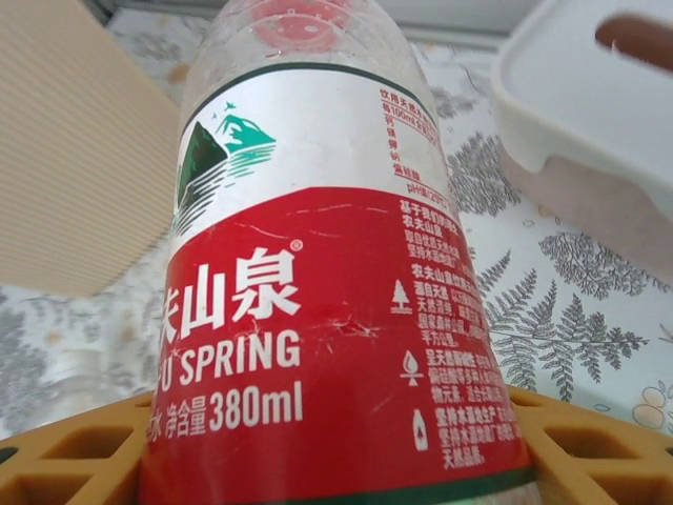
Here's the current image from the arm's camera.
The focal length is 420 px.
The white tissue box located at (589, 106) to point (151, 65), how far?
46.0 cm
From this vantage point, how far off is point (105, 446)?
7.2 cm
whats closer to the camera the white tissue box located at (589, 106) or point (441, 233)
point (441, 233)
